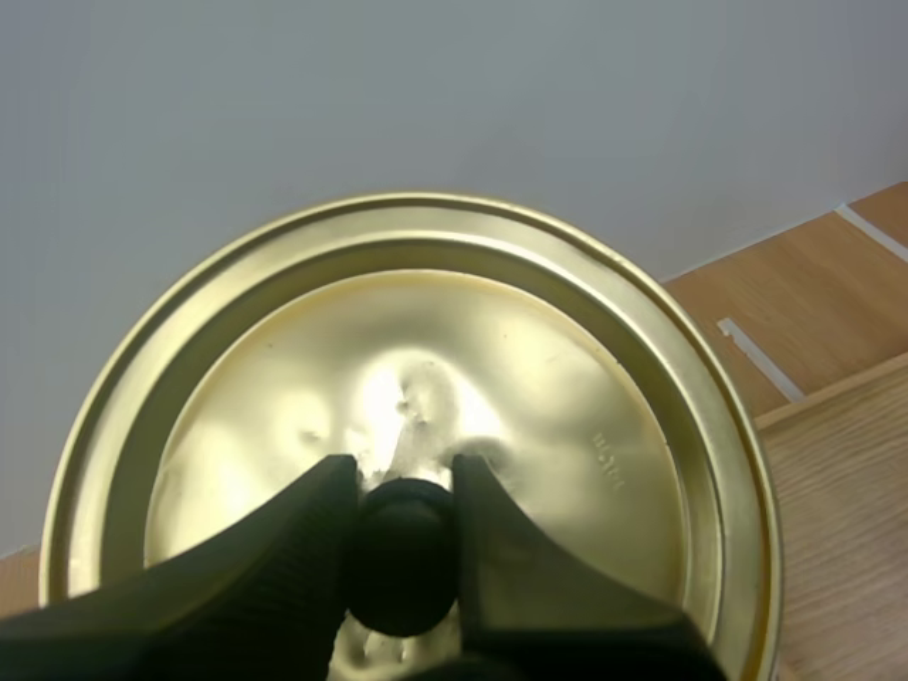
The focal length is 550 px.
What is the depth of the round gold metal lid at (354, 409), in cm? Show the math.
Physical size ≈ 15.8 cm
Edges: (98, 381), (759, 455)
Size in the image = √((759 − 98)² + (455 − 381)²) = 665 px
Distance from the camera = focal length × physical size / size in the image = 550 × 15.8 / 665 = 13.1 cm
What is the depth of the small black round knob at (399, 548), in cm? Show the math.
Physical size ≈ 3.0 cm
Edges: (399, 478), (399, 636)
Size in the image = 636 − 478 = 158 px
Distance from the camera = focal length × physical size / size in the image = 550 × 3.0 / 158 = 10.4 cm
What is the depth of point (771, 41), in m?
0.337
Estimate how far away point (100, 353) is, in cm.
32.5
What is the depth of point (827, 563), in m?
0.314
